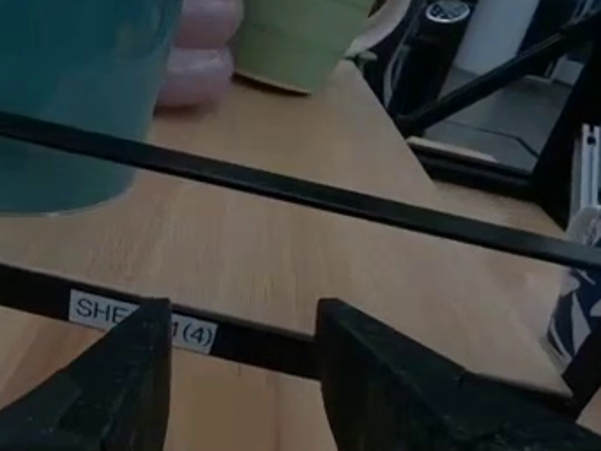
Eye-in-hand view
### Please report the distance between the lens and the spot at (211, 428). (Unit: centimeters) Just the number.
28.5

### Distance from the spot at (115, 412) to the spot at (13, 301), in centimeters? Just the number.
8.1

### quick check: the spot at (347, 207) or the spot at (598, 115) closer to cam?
spot at (347, 207)

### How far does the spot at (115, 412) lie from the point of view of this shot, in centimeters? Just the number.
6.1

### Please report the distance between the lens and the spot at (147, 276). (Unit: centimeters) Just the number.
13.6

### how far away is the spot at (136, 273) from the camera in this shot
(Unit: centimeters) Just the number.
13.7

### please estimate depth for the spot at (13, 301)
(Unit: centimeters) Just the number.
12.7

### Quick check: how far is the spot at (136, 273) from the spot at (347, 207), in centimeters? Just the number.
5.4

